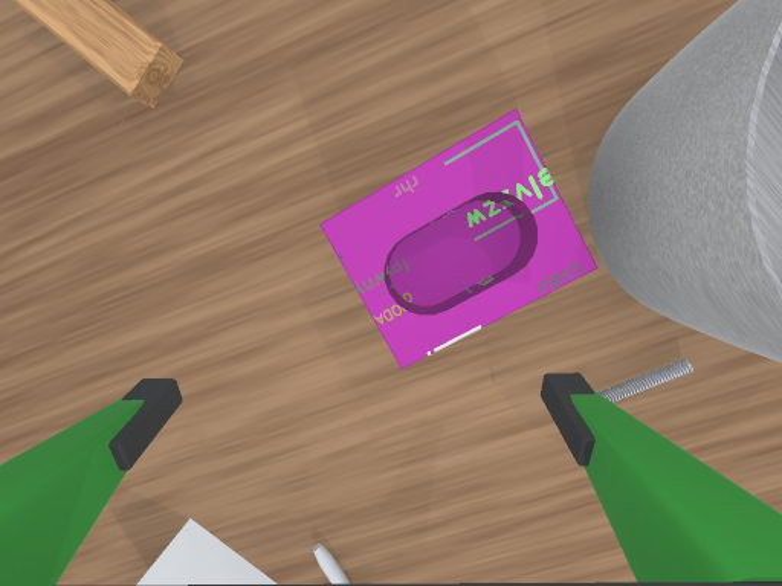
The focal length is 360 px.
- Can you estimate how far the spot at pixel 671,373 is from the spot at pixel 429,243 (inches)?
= 4
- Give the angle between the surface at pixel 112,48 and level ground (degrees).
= 0
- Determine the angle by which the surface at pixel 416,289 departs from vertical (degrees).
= 90
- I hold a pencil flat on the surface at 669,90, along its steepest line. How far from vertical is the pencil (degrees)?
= 2
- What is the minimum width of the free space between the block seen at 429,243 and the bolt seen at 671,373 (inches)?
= 2
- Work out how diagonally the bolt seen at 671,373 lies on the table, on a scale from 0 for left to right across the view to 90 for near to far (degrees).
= 25
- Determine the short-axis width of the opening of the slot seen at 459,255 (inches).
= 1
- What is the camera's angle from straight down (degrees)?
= 8
